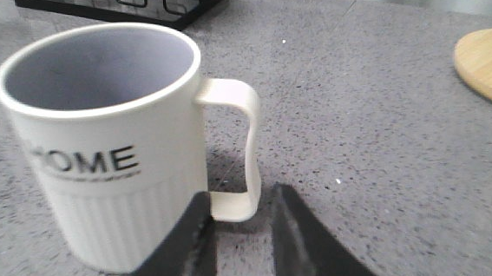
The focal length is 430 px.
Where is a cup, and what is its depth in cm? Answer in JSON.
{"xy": [104, 100], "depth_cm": 22.1}
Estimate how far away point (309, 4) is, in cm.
49.6
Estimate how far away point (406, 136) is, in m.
0.29
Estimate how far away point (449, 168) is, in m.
0.26
